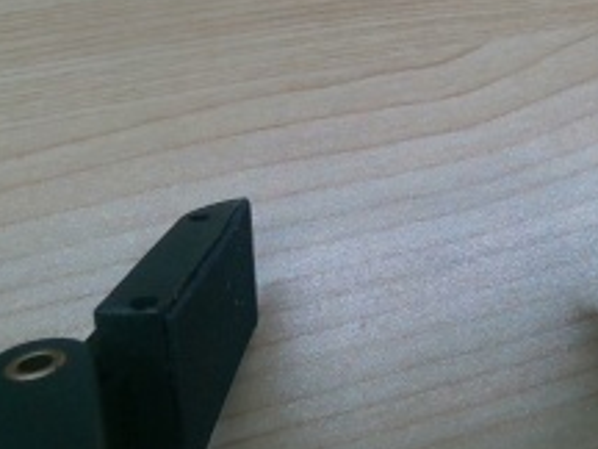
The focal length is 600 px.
Operator: Am I right that pixel (186, 419) is closer to the camera than pixel (491, 273), or not? (Y/N)
Robot: Y.
Operator: Am I right that pixel (125, 45) is closer to the camera than pixel (350, 417), or not? (Y/N)
Robot: N.
Operator: Am I right that pixel (189, 195) is closer to the camera than pixel (98, 378), or not? (Y/N)
Robot: N.
Operator: Given 60mm, is pixel (472, 101) nearer the camera than that? (Y/N)
Robot: N.
Operator: how far is pixel (472, 101) from pixel (189, 195) in real life
Use a full sentence.
Robot: The direct distance between pixel (189, 195) and pixel (472, 101) works out to 63mm.
